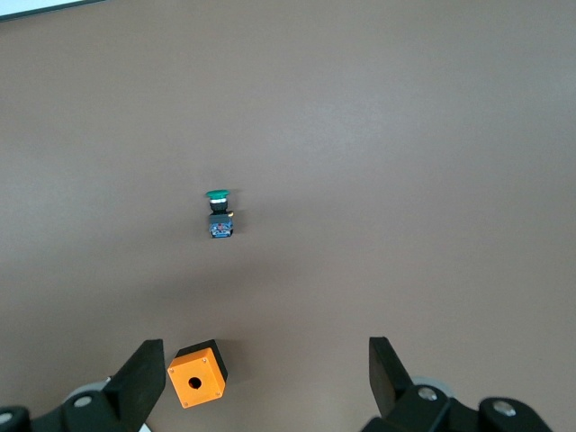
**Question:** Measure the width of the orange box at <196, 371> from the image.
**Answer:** 9 centimeters

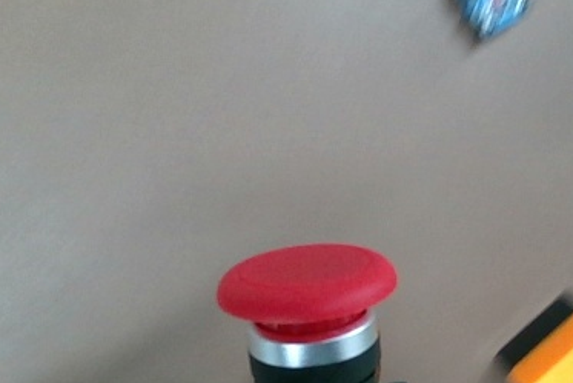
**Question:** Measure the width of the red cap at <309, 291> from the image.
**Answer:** 4 centimeters

